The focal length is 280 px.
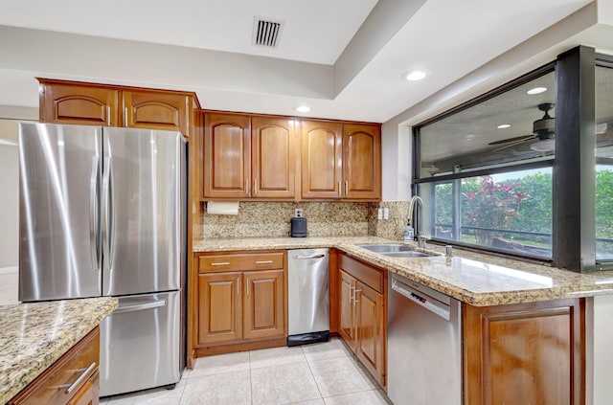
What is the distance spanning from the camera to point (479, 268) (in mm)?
1558

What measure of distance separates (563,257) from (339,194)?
6.19ft

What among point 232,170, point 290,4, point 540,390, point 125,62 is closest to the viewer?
point 540,390

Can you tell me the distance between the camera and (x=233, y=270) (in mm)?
2422

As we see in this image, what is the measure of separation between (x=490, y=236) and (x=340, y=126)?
1.77 metres

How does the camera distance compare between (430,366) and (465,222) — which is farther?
(465,222)

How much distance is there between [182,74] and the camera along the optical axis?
2088mm

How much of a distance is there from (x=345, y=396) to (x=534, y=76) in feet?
7.75

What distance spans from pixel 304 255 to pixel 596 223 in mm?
1942

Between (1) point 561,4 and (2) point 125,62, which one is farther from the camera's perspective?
(2) point 125,62

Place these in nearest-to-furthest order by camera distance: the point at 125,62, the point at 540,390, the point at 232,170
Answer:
the point at 540,390 < the point at 125,62 < the point at 232,170

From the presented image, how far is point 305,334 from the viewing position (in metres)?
2.59

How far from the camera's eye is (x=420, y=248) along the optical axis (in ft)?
7.39

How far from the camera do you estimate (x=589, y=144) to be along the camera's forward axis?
1.41 meters

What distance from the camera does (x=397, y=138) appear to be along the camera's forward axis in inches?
112

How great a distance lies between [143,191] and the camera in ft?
6.32

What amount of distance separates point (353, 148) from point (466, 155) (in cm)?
115

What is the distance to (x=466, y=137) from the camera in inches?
89.0

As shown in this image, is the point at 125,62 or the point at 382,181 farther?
the point at 382,181

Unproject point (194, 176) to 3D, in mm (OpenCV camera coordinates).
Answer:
(-978, -227, 2424)

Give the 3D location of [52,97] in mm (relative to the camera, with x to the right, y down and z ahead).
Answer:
(-1826, -757, 1985)

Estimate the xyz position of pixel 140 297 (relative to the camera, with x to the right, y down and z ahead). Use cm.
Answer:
(-116, 66, 193)

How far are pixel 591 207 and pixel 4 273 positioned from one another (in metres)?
7.61
